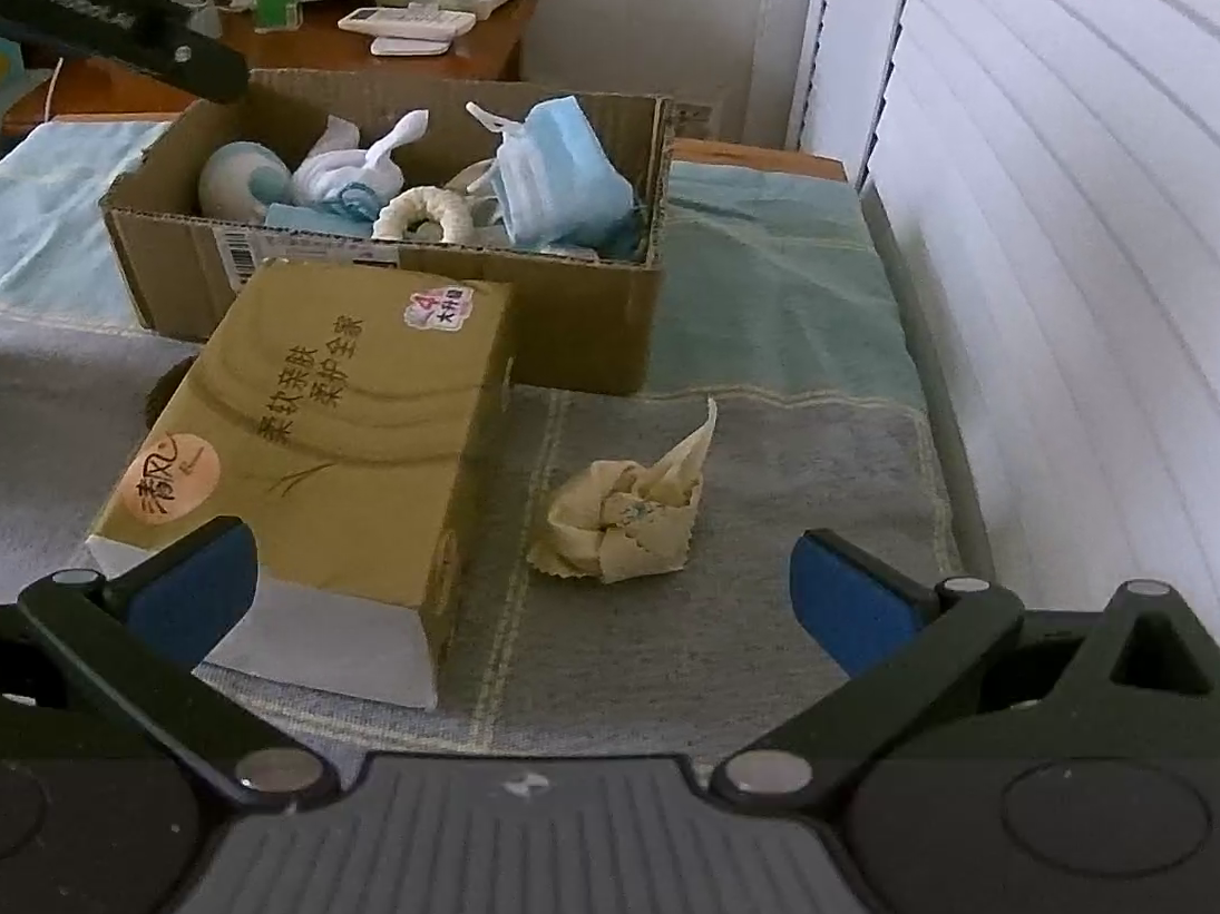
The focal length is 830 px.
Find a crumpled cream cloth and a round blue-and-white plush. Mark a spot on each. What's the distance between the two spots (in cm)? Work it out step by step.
Crumpled cream cloth: pixel (627, 500), depth ~ 24.8 cm
Round blue-and-white plush: pixel (236, 177), depth ~ 35.9 cm
Difference across the image ~ 20.6 cm
Depth difference = 35.9 - 24.8 = 11.1 cm
Total distance = sqrt(difference across the image**2 + depth difference**2) = sqrt(20.6**2 + 11.1**2) = 23.4 cm
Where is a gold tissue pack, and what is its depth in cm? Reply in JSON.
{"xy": [331, 444], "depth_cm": 22.1}
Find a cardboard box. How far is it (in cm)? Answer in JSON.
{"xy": [577, 311], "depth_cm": 29.5}
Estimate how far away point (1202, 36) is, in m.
0.158
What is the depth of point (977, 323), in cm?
31.5
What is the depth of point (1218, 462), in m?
0.149
